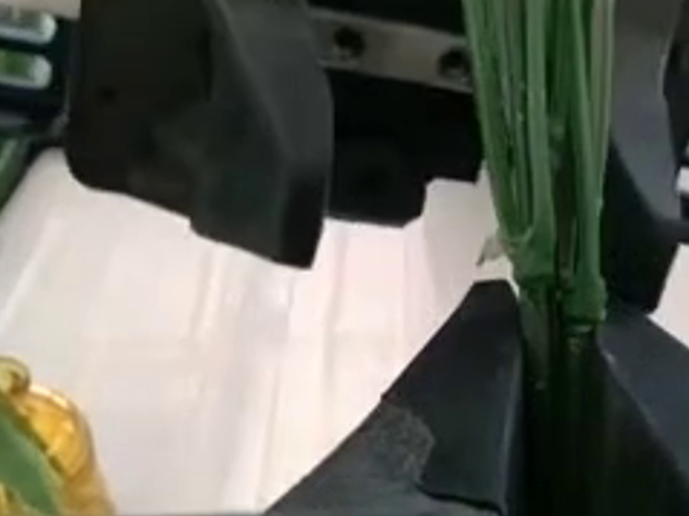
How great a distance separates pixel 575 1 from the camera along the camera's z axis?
0.090m

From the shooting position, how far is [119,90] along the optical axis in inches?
6.21

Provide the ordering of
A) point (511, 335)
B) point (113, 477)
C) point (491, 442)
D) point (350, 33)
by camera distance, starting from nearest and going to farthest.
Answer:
point (491, 442), point (511, 335), point (350, 33), point (113, 477)

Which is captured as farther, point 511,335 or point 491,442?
point 511,335

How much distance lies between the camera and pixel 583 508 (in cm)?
9.1

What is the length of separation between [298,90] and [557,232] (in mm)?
44

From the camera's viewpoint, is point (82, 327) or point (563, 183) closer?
point (563, 183)

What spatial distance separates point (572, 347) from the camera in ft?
0.295

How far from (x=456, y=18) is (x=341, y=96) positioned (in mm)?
26

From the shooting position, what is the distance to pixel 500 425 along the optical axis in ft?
0.236

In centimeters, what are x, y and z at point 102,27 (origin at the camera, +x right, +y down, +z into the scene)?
(-3.9, -3.8, 15.4)

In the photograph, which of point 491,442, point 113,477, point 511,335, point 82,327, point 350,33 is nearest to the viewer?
point 491,442

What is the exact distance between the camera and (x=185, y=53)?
154mm

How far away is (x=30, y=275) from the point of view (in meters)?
0.678

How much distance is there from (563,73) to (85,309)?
58.9cm

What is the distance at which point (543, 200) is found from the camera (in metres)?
0.092

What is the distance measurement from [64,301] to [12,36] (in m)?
0.501

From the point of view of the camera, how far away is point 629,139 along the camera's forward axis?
4.95 inches

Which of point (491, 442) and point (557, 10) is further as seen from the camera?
point (557, 10)

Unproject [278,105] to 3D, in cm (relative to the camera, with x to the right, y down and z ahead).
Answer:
(-0.8, -2.0, 12.1)

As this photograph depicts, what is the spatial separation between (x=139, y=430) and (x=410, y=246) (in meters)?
0.225

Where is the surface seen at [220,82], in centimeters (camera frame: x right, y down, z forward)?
(-1.7, -2.5, 13.5)

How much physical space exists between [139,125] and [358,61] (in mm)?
40
